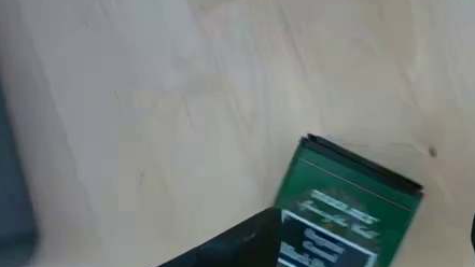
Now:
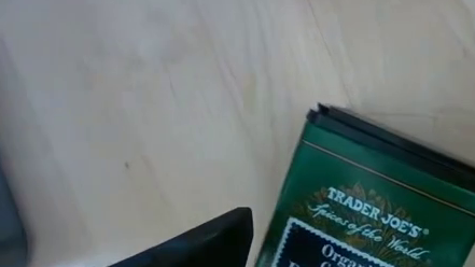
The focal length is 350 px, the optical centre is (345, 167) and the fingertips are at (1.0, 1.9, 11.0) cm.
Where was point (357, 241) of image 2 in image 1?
[330, 227]
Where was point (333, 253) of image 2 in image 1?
[314, 235]
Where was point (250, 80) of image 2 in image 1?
[252, 113]
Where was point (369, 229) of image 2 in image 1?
[339, 218]
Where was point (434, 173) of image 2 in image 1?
[384, 182]
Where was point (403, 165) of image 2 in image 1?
[364, 176]
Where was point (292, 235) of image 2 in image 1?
[286, 223]
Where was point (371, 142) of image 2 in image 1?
[342, 160]
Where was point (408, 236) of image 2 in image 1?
[365, 223]
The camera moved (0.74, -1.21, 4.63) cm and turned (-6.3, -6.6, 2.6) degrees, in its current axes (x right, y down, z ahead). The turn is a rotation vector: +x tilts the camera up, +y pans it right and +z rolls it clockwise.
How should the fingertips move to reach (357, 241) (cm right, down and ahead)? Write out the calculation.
Match in image 1: (330, 227)
Lens distortion: small
Without the rotation = (330, 227) rotated by (6.3, 6.6, -2.6) degrees = (372, 188)
Parallax in y = 188 - 241 = -53 px
Pixels from centre = 188 - 167 = 21 px
Depth = (focal length * move down - pixels from centre * move ahead) / parallax = (350 * (-1.21) - 21 * 4.63) / (-53) = (-423.5 - 97.23) / (-53) = -520.73 / (-53) = 9.8 cm
Right of the camera = (x - centre x) * depth / focal length = (357 - 345) * 9.8 / 350 = 0.3 cm
Down from the camera = (y - centre y) * depth / focal length = (241 - 167) * 9.8 / 350 = 2.1 cm
Offset = (right, down, depth) - fingertips = (0.3, 2.1, 9.8) - (1.0, 1.9, 11.0) = (-0.7, 0.2, -1.2) cm
Between the fingers? yes
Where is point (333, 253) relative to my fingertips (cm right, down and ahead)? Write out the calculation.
Match in image 1: (314, 235)
Lens distortion: small
Without the rotation = (314, 235) rotated by (6.3, 6.6, -2.6) degrees = (357, 196)
Parallax in y = 196 - 253 = -57 px
Pixels from centre = 196 - 167 = 29 px
Depth = (focal length * move down - pixels from centre * move ahead) / parallax = (350 * (-1.21) - 29 * 4.63) / (-57) = (-423.5 - 134.27) / (-57) = -557.77 / (-57) = 9.8 cm
Right of the camera = (x - centre x) * depth / focal length = (333 - 345) * 9.8 / 350 = -0.3 cm
Down from the camera = (y - centre y) * depth / focal length = (253 - 167) * 9.8 / 350 = 2.4 cm
Offset = (right, down, depth) - fingertips = (-0.3, 2.4, 9.8) - (1.0, 1.9, 11.0) = (-1.3, 0.5, -1.2) cm
Between the fingers? yes
